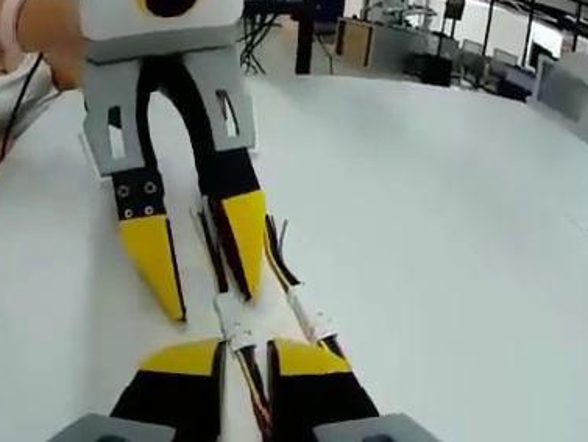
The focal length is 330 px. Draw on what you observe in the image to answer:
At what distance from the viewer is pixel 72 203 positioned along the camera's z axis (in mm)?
200

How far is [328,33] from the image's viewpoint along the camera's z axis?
191.48 inches

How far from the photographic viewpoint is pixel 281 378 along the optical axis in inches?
3.60

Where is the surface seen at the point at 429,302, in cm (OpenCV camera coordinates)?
(7.9, 4.6, 17.5)

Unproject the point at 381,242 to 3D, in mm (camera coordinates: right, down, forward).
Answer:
(58, 15, 212)

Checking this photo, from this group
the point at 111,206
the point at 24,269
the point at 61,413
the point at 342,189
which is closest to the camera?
the point at 61,413

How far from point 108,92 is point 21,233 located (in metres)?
0.125

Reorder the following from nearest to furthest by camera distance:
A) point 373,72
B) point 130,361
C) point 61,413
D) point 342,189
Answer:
point 61,413 → point 130,361 → point 342,189 → point 373,72

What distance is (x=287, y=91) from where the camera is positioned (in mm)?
467

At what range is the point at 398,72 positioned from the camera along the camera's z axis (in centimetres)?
423.9

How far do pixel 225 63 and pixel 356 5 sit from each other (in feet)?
20.195

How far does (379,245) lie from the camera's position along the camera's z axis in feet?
0.688

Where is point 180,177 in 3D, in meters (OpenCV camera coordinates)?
(-0.088, -0.034, 0.245)

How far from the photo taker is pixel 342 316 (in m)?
0.161

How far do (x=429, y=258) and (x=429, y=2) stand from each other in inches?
248.17

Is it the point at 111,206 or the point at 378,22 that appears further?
the point at 378,22

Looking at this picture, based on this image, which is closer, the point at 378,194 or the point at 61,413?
the point at 61,413

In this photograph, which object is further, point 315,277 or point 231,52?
point 315,277

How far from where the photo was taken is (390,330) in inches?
6.19

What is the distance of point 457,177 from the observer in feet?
1.013

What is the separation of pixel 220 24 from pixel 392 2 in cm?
521.2

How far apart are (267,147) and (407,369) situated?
0.748 ft

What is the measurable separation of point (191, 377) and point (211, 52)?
0.482 ft
